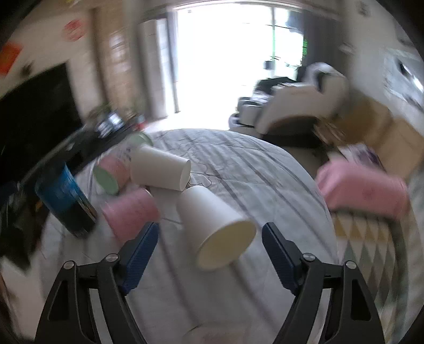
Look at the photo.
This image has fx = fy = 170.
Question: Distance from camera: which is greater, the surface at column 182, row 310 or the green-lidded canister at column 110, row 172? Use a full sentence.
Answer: Looking at the surface at column 182, row 310 and the green-lidded canister at column 110, row 172, the one further back is the green-lidded canister at column 110, row 172.

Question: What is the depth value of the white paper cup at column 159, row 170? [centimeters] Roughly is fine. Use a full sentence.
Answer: The estimated depth of the white paper cup at column 159, row 170 from the camera is 24 centimeters.

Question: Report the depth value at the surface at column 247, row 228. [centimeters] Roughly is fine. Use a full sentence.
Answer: In this image, the depth of the surface at column 247, row 228 is roughly 14 centimeters.

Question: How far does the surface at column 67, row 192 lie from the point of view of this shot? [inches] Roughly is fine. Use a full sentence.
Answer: The distance between the lens and the surface at column 67, row 192 is 6 inches.

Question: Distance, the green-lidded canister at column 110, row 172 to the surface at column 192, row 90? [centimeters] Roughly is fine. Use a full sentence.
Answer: The real-world distance between the green-lidded canister at column 110, row 172 and the surface at column 192, row 90 is approximately 309 centimeters.

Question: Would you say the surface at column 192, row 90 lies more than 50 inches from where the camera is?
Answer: yep

